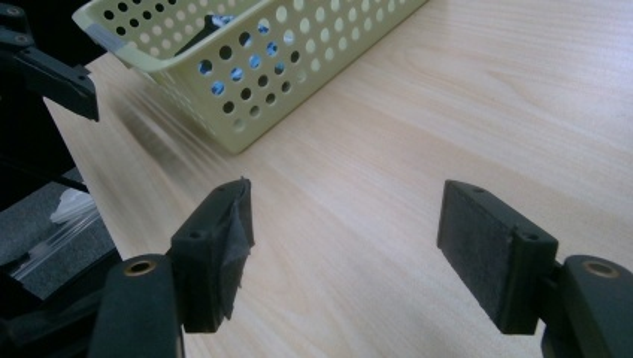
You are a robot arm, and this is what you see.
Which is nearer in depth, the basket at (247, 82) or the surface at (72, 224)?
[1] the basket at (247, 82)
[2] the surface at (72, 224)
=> [1] the basket at (247, 82)
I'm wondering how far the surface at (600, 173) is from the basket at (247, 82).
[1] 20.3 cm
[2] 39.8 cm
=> [1] 20.3 cm
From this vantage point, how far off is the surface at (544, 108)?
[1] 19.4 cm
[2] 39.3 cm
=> [1] 19.4 cm
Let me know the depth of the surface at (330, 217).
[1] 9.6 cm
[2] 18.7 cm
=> [2] 18.7 cm
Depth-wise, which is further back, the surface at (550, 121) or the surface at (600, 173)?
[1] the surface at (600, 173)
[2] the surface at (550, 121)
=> [2] the surface at (550, 121)
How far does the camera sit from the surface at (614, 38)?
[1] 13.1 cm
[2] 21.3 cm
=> [2] 21.3 cm
